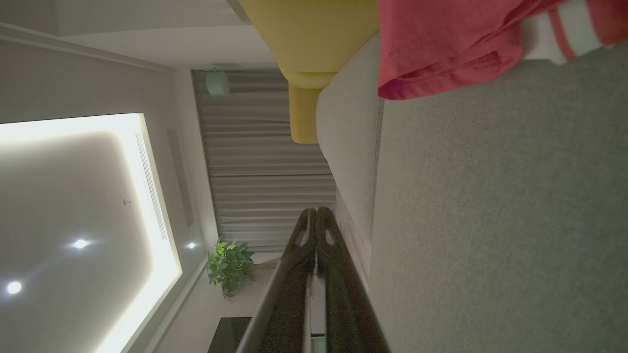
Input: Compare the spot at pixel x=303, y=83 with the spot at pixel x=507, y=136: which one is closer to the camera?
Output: The spot at pixel x=507, y=136
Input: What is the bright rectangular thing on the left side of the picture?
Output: A lit ceiling recess
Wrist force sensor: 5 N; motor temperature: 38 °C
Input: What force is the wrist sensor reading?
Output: 5 N
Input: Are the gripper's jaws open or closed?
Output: The gripper looks closed.
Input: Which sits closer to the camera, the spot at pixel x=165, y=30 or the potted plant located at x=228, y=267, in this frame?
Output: The spot at pixel x=165, y=30
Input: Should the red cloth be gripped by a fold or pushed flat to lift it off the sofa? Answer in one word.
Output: Fold
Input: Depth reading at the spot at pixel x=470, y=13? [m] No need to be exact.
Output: 0.12 meters
